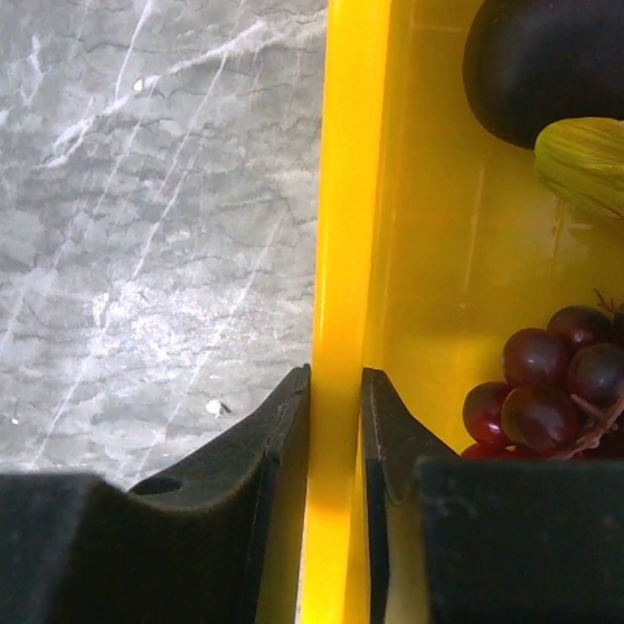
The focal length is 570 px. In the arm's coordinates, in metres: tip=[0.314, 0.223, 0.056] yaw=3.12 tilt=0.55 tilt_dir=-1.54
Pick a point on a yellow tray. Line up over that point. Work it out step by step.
Yellow tray: pixel (449, 239)
Going straight down, the gripper lands at: (339, 380)
Gap right in the picture ≈ 0.031 m
Gap up in the picture ≈ 0.031 m
Picture right, in the arm's axes = (cos(yaw), sin(yaw)) = (cos(3.12), sin(3.12)) = (-1.000, 0.022)
Picture up, in the arm's axes = (-sin(yaw), cos(yaw)) = (-0.022, -1.000)
Move = gap right × picture right + gap up × picture up = 0.031 × (-1.000, 0.022) + 0.031 × (-0.022, -1.000) = (-0.032, -0.030) m
New position = tip + move = (0.314, 0.223) + (-0.032, -0.030) = (0.282, 0.193) m
Length of the move = √((-0.032)² + (-0.030)²) = 0.044 m
Lined up before moving (within 0.02 m)? 0.044 ≥ 0.02, so no
